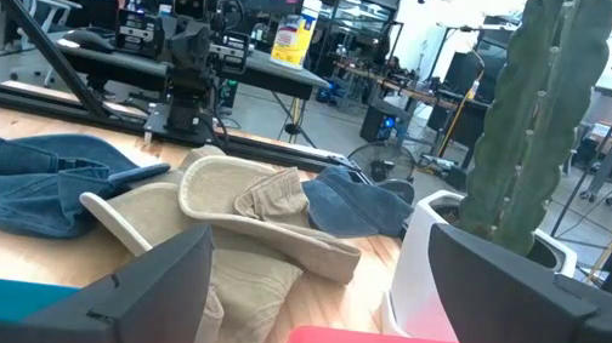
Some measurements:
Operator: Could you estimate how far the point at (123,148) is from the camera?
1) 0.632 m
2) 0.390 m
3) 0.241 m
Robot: 1
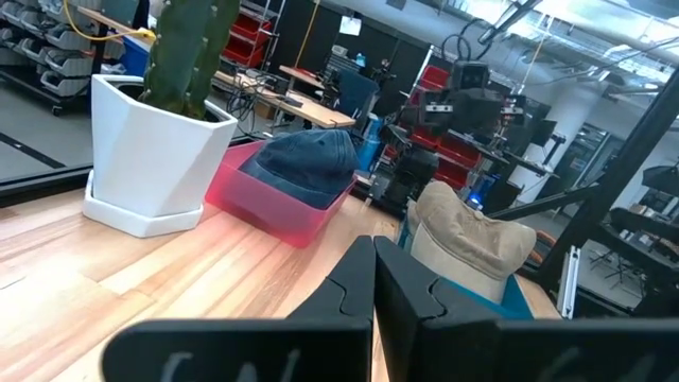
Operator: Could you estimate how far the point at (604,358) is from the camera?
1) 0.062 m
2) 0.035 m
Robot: 2
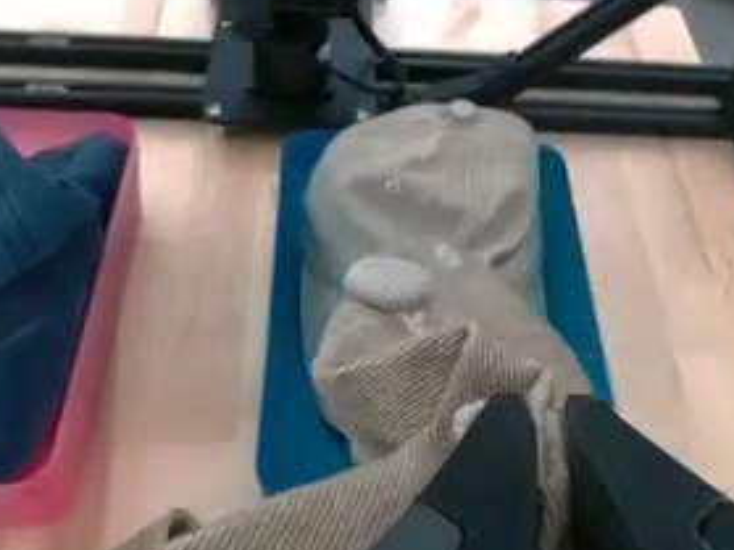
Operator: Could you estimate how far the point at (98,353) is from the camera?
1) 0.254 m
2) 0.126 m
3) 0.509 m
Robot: 3
